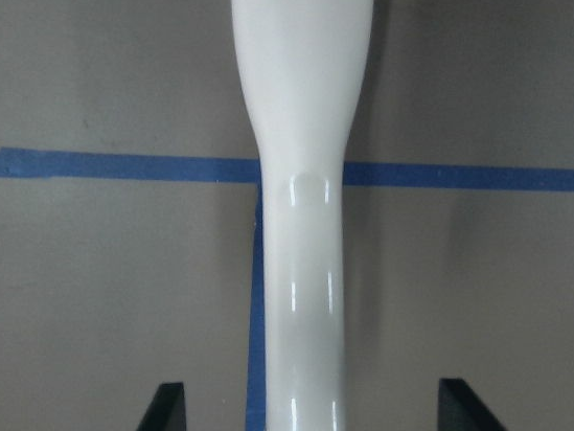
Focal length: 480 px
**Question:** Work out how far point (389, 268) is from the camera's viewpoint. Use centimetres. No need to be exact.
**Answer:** Maybe 22 centimetres.

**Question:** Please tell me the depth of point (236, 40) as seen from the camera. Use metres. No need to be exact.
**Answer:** Maybe 0.13 metres.

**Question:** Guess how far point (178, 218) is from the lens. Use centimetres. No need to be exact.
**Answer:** 20 centimetres.

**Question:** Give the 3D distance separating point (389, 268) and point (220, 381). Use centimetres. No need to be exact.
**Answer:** I get 9 centimetres.

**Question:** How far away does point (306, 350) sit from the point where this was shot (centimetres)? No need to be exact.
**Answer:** Its depth is about 14 centimetres.

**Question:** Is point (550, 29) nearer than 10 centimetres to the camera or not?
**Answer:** no

